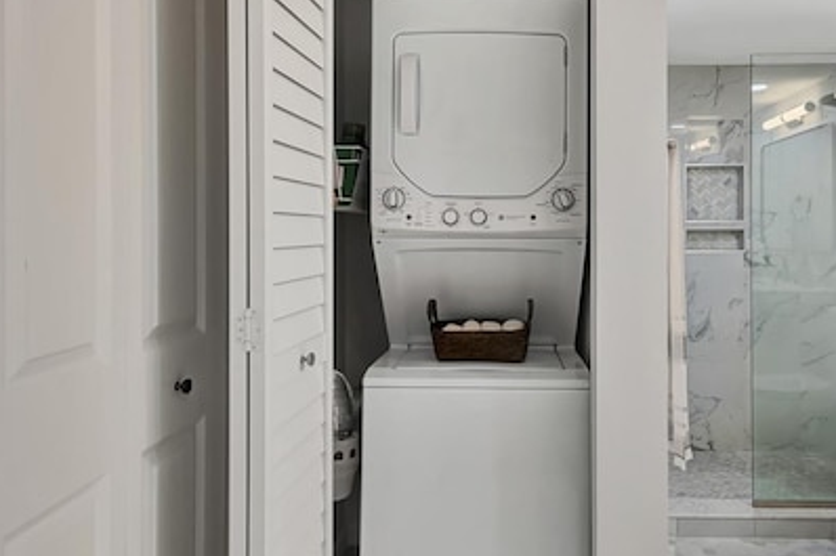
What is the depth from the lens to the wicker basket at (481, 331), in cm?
233.2
